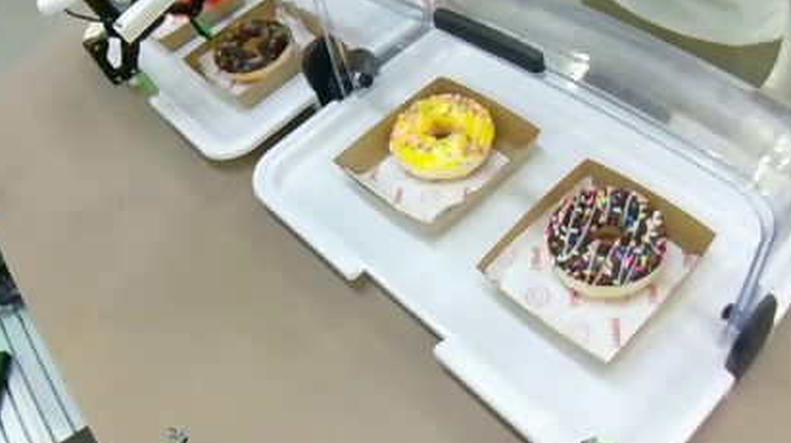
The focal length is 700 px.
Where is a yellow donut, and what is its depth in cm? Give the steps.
Location: (444, 135)
Endpoints: (392, 137), (492, 137)
Size in pixels = 492 - 392 = 100 px
Real size ≈ 9.0 cm
Depth = focal length × real size / size in pixels = 700 × 9.0 / 100 = 63.0 cm
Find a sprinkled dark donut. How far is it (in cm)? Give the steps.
Location: (252, 45)
Endpoints: (215, 62), (287, 31)
Size in pixels = √((287 - 215)² + (62 - 31)²) = 78 px
Real size ≈ 9.3 cm
Depth = focal length × real size / size in pixels = 700 × 9.3 / 78 = 83.5 cm
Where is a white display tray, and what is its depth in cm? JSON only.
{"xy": [644, 403], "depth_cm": 44.7}
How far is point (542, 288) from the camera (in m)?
0.521
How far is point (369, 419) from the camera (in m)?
0.512
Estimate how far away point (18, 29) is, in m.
3.065
